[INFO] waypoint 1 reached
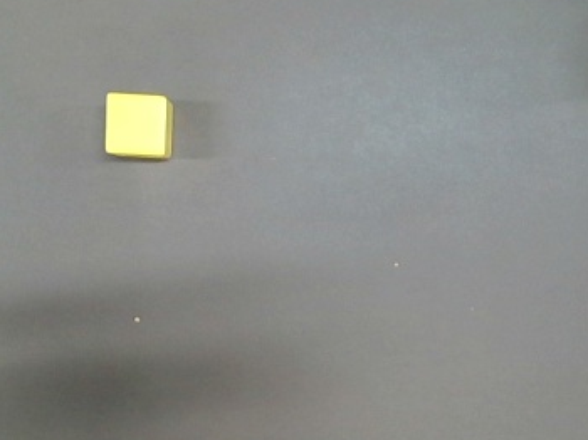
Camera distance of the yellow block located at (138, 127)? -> Along the camera's viewing axis, the yellow block located at (138, 127) is 545 mm out.
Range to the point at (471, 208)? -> The z-distance from the camera to the point at (471, 208) is 597 mm.
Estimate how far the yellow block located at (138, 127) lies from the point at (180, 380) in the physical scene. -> The distance of the point at (180, 380) from the yellow block located at (138, 127) is about 238 mm.
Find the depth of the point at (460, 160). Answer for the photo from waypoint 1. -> The z-distance from the camera to the point at (460, 160) is 595 mm.
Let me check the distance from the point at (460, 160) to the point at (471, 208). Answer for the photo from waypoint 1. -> distance from the point at (460, 160) to the point at (471, 208) is roughly 45 mm
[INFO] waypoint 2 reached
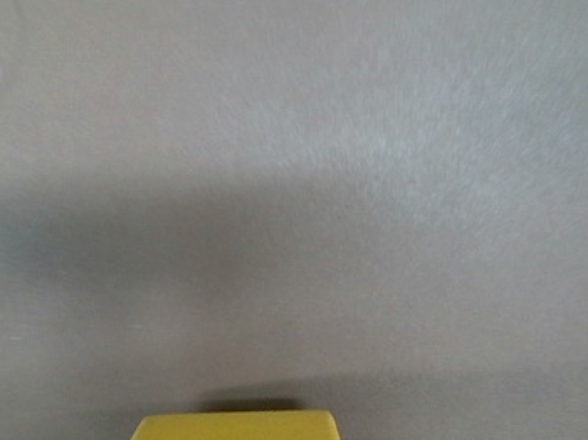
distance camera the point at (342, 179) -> The distance from the camera to the point at (342, 179) comes out to 179 mm.
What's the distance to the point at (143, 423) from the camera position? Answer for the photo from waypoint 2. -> The distance between the lens and the point at (143, 423) is 160 mm.
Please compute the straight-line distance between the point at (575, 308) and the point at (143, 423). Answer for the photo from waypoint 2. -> The estimated distance from the point at (143, 423) to the point at (575, 308) is 121 mm.
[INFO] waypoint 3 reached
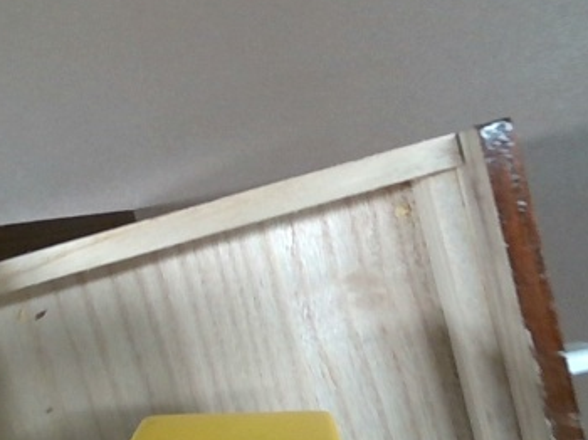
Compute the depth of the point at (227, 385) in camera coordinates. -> The photo places the point at (227, 385) at a depth of 244 mm.
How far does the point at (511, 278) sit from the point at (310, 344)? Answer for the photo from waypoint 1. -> The actual distance between the point at (310, 344) and the point at (511, 278) is close to 196 mm.
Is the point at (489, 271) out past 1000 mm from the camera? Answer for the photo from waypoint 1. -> nope
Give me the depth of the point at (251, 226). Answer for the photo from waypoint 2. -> Looking through the camera, the point at (251, 226) is about 179 mm away.
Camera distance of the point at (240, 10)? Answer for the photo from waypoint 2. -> The point at (240, 10) sits 177 mm from the camera.
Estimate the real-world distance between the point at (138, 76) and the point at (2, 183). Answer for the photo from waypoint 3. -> The vector from the point at (138, 76) to the point at (2, 183) has a length of 101 mm.
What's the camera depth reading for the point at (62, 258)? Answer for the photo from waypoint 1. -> The depth of the point at (62, 258) is 601 mm.
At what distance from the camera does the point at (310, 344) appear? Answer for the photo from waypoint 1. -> From the lens, the point at (310, 344) is about 603 mm away.
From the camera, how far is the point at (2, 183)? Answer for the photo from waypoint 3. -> The depth of the point at (2, 183) is 371 mm.
